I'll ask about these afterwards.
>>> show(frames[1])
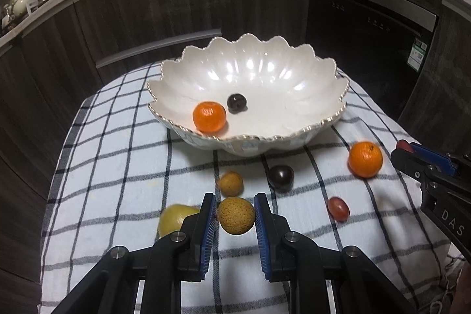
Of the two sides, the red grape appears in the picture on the right.
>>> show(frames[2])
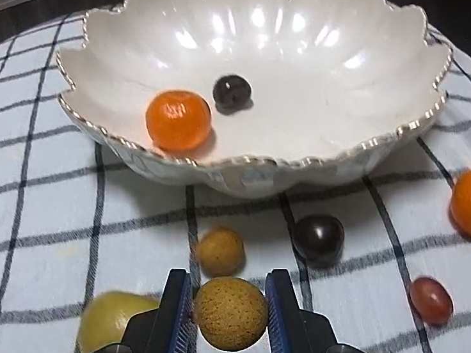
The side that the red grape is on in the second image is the right.
